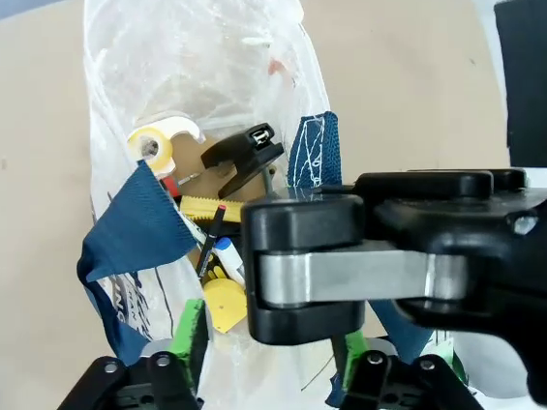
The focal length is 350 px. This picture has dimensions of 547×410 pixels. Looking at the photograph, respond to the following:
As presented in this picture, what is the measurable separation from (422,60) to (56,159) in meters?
0.540

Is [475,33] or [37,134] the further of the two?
[475,33]

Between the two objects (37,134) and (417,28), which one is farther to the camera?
(417,28)

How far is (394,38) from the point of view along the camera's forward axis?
1.554ft

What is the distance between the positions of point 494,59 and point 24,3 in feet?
5.151

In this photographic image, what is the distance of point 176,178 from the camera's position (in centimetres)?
39.5

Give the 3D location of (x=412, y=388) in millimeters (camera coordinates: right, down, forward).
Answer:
(42, 56, 91)

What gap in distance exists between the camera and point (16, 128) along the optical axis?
33.2cm

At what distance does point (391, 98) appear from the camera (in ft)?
1.573

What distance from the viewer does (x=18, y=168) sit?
0.337 metres

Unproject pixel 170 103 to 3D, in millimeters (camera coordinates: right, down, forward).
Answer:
(-112, -111, 362)

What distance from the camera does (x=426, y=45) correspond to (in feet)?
1.624

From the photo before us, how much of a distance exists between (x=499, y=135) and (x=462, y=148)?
12.1 centimetres

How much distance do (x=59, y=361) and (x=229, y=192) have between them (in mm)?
318

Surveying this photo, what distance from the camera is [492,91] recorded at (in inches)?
21.90

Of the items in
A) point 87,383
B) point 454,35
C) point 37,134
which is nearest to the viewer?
point 87,383

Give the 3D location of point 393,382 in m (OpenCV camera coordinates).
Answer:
(0.037, 0.055, 0.094)

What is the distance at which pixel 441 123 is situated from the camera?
20.31 inches

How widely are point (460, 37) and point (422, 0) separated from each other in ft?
0.331

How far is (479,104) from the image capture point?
0.545 m

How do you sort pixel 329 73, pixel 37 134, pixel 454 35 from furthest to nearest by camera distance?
pixel 454 35
pixel 329 73
pixel 37 134

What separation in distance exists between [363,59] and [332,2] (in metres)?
0.095

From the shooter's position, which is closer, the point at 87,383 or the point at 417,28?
the point at 87,383
